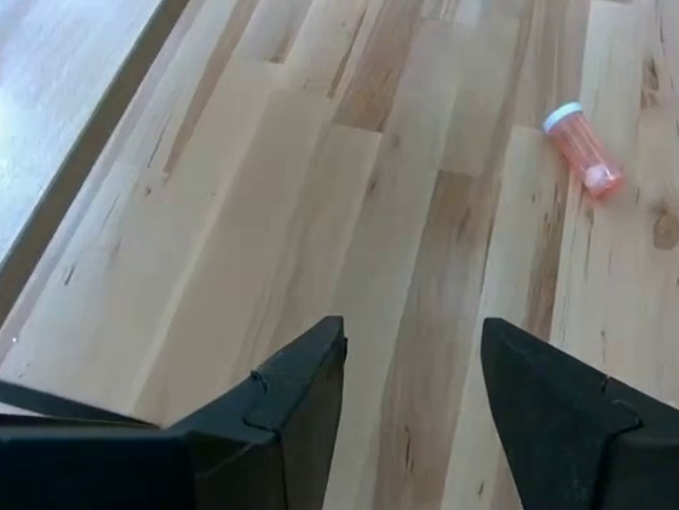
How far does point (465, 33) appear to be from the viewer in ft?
1.16

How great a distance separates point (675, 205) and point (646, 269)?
0.05 m

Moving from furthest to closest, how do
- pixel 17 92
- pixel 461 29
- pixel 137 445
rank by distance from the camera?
pixel 461 29
pixel 17 92
pixel 137 445

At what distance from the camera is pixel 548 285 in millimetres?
271

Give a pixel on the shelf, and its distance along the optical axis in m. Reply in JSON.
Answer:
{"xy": [6, 127], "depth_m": 0.159}

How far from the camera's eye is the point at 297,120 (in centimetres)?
33.5

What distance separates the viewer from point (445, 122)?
32.3 cm

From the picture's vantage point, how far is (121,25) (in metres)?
0.17

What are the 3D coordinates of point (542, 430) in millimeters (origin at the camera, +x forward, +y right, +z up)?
(74, 34, -29)

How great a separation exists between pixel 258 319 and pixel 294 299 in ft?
0.08

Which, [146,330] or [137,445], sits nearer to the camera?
[137,445]

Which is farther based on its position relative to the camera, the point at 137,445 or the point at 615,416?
the point at 615,416

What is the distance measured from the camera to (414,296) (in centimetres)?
27.7

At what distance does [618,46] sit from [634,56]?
14 millimetres

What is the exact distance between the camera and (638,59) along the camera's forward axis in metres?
0.33

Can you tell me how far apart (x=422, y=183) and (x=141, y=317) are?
195mm

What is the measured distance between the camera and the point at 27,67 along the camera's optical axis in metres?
0.17

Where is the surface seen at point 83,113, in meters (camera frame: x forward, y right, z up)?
(0.160, -0.084, 0.047)
